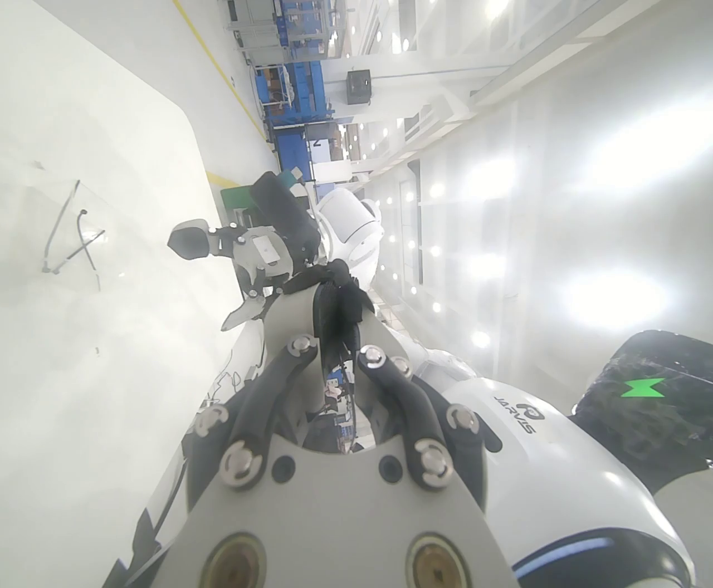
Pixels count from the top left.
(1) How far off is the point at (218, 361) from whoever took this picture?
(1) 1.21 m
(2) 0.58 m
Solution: (2)
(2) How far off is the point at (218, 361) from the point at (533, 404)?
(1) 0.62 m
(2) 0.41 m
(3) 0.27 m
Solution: (1)
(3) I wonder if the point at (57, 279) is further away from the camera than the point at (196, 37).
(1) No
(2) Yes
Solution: (1)
